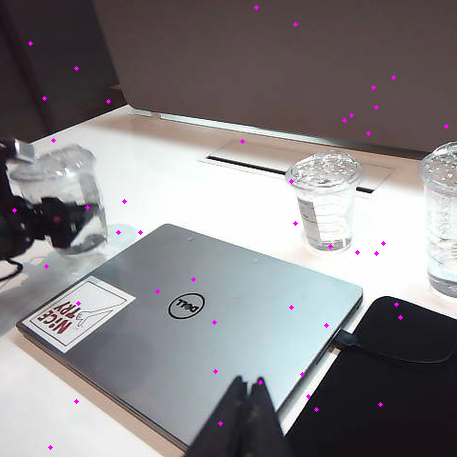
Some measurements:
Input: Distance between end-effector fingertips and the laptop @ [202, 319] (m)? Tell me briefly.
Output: 0.377 m from the fingertips.
